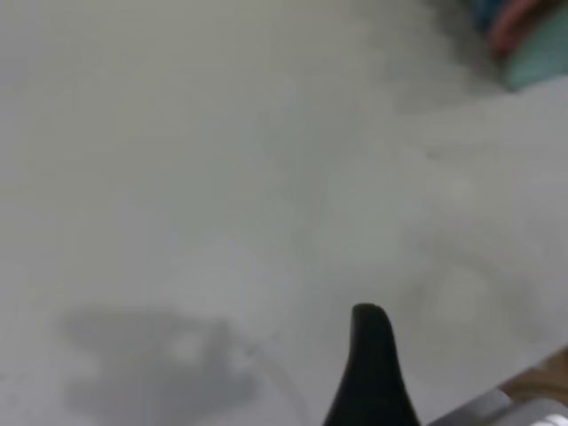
The straight-line distance between the point at column 67, row 28 and the green plate at column 542, row 62 is 0.475 meters.
Measured from the camera, the green plate at column 542, row 62 is 0.570 meters away.
Seen from the camera, the point at column 67, row 28 lies at a depth of 0.519 meters.
The estimated depth of the point at column 432, row 408 from the camera is 0.540 meters.
From the lens, the point at column 461, row 139 is about 0.595 meters away.
The 3D distance between the point at column 508, row 344 and the point at column 340, row 163 comes to 0.256 meters.
The distance separating the point at column 437, row 284 and the point at column 461, row 139 is roughly 0.161 meters.
